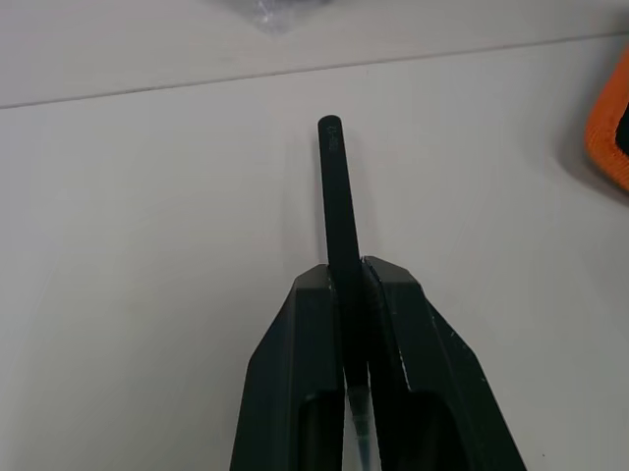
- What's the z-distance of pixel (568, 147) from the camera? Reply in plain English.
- Roughly 5.7 inches from the viewpoint.
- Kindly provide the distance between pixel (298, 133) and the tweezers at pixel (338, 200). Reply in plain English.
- About 2.0 inches apart.
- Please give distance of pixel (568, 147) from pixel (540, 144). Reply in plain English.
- Looks like 0.4 inches.
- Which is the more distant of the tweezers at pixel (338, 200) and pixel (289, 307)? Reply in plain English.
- The farther one is the tweezers at pixel (338, 200).
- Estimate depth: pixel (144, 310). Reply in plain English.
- It's about 4.4 inches away.
